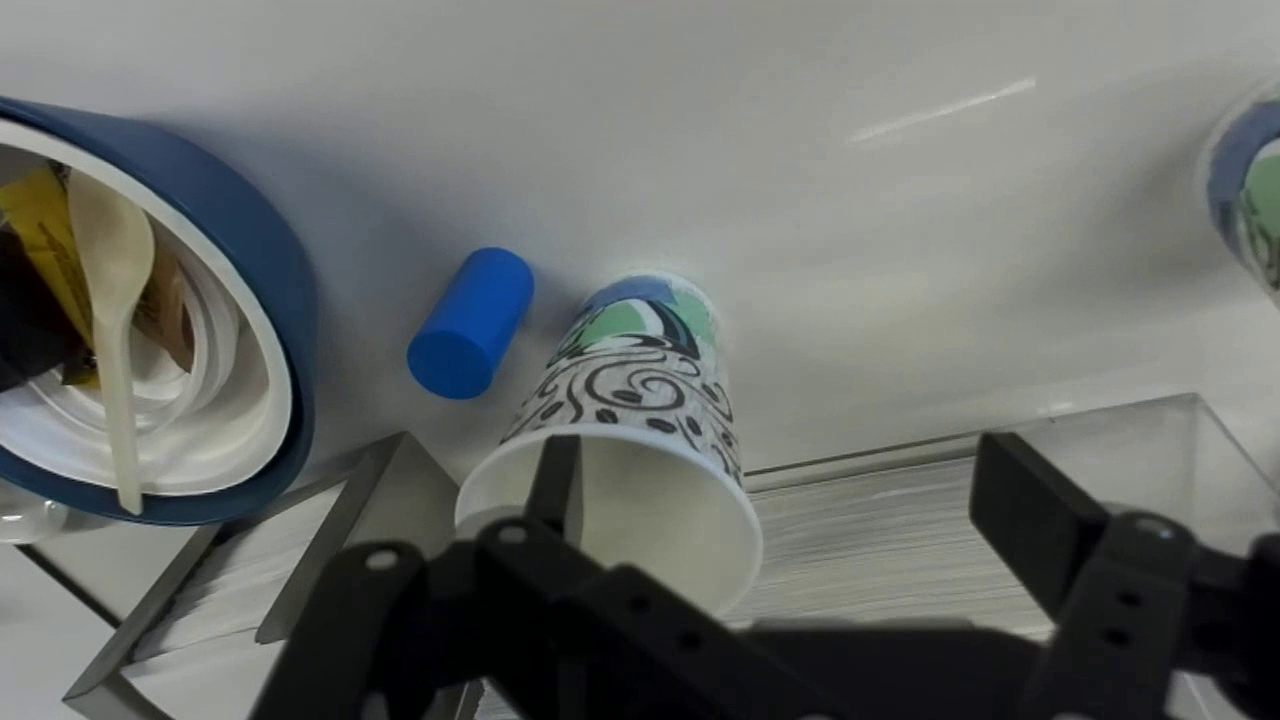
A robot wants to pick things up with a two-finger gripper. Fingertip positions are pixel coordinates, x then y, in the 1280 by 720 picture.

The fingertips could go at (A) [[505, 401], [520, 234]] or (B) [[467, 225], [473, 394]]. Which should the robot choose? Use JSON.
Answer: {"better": "B", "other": "blocked"}

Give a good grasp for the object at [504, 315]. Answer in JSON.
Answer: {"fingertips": [[466, 235], [496, 388]]}

